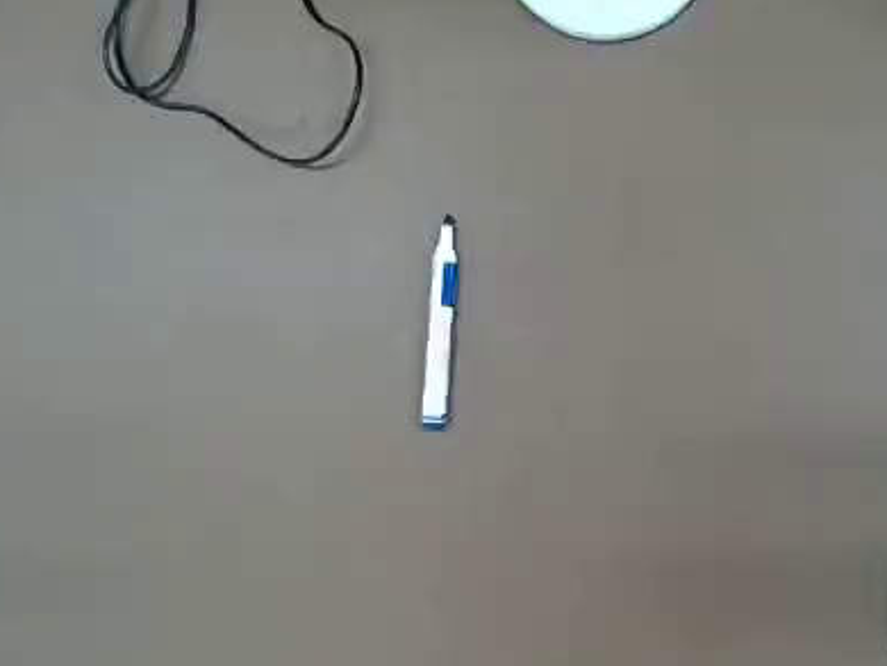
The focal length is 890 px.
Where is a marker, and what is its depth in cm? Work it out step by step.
Location: (444, 260)
Edge pixels: (434, 428), (447, 217)
Span in the image = sqrt((447 - 434)**2 + (428 - 217)**2) = 211 px
Real span ~ 13.5 cm
Depth = focal length * real span / span in the image = 890 * 13.5 / 211 = 56.9 cm
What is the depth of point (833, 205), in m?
0.56
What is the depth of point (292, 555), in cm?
58.8
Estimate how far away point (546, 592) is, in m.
0.59
